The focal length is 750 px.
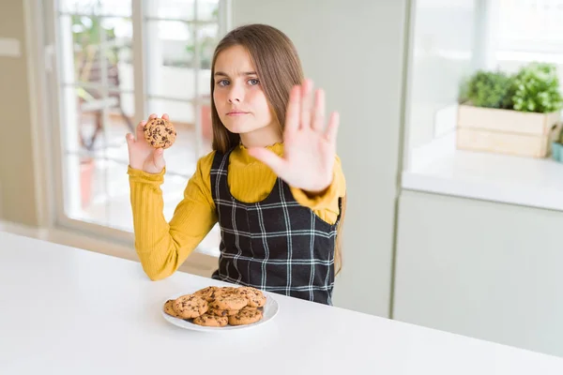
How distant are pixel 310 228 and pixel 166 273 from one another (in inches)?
13.3

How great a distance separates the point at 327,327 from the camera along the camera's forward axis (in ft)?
4.33

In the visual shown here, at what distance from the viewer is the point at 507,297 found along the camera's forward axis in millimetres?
2400

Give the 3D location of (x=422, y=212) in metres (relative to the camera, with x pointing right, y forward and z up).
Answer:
(0.47, 2.48, -0.08)

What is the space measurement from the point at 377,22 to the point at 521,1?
73cm

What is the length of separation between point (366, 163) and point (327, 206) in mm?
1243

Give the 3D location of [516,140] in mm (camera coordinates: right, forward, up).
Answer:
(851, 2709, 172)

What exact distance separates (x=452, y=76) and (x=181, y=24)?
385 centimetres

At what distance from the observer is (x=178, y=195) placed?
4207mm

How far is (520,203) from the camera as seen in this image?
232cm

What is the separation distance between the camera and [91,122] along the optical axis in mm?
7461

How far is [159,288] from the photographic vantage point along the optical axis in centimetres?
151

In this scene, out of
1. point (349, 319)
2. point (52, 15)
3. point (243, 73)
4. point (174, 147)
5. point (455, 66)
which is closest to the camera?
point (349, 319)

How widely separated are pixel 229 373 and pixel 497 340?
1560 millimetres

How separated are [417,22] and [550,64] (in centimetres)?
68

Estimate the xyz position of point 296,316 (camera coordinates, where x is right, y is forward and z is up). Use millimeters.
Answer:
(27, 1366, -235)

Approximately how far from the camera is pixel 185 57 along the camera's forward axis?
7.65 m

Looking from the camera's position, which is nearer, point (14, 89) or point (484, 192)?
point (484, 192)

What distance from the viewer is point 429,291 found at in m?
2.53

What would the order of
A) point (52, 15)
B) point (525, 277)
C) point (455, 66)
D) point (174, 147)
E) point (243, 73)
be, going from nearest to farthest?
point (243, 73), point (525, 277), point (455, 66), point (52, 15), point (174, 147)

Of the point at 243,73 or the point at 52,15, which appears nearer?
the point at 243,73

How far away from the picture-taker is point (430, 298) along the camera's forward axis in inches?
99.7

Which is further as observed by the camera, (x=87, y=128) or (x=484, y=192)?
(x=87, y=128)
